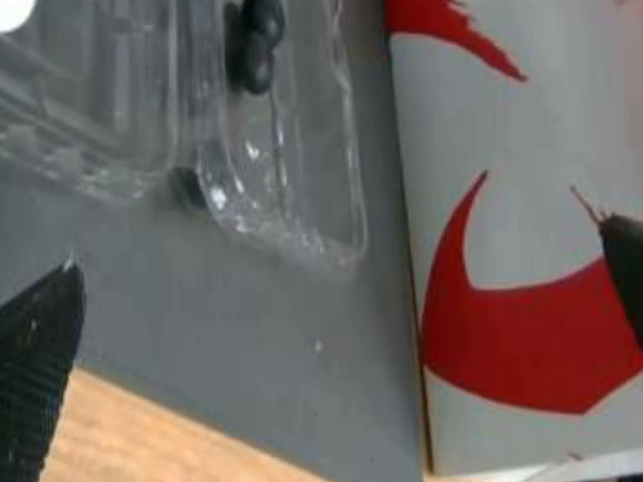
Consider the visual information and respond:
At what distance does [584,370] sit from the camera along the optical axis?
0.336m

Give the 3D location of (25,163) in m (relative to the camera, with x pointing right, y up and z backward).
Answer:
(-0.066, 0.013, -0.135)

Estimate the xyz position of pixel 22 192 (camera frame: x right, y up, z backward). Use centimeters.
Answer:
(-6.8, 0.8, -13.8)

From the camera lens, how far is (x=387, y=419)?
12.12 inches

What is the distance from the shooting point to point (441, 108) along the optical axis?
40.2 cm

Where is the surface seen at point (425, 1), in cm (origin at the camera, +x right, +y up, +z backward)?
(7.0, 12.2, -42.6)

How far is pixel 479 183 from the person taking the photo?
378mm

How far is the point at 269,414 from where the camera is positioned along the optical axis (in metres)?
0.213

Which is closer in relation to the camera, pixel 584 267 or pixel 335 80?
pixel 335 80

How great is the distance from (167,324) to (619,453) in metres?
0.249

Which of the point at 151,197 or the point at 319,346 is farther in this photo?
the point at 319,346

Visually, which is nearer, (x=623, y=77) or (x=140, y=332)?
(x=140, y=332)

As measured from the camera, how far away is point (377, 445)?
290 mm

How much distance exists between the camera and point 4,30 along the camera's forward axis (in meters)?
0.138

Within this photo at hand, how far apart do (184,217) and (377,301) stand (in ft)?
0.510

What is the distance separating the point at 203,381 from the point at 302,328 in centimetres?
6.7

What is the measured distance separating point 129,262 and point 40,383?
0.072 metres

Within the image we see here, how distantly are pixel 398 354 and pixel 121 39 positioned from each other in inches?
8.15

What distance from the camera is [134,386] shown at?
0.524 feet

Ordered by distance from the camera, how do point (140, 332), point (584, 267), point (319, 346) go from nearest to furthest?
point (140, 332) → point (319, 346) → point (584, 267)

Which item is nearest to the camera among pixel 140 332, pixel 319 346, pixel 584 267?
pixel 140 332

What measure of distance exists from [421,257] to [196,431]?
0.770 ft

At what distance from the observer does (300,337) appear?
243 millimetres
